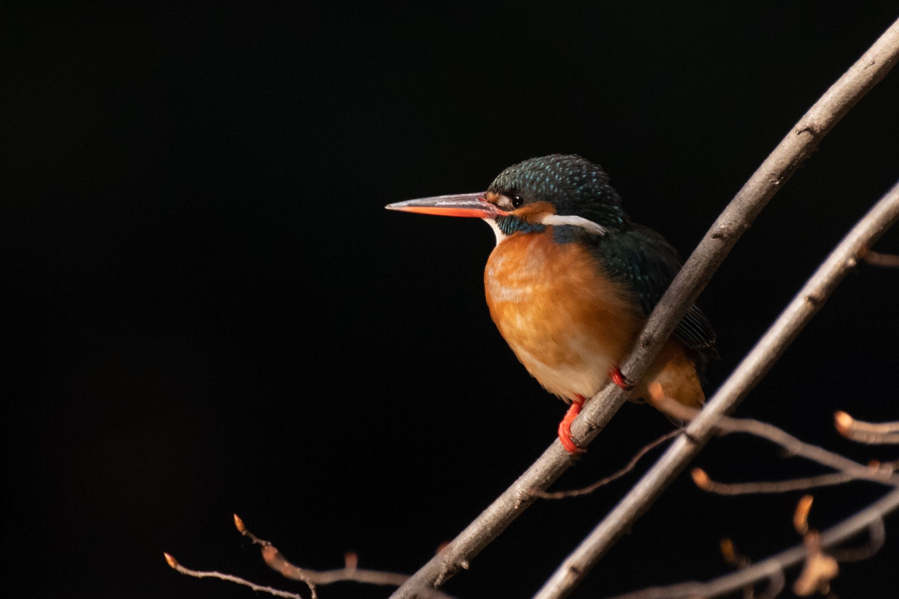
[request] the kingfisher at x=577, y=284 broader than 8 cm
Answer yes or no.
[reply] No.
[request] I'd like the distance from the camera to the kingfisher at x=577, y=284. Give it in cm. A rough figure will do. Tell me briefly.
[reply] 36 cm or so.
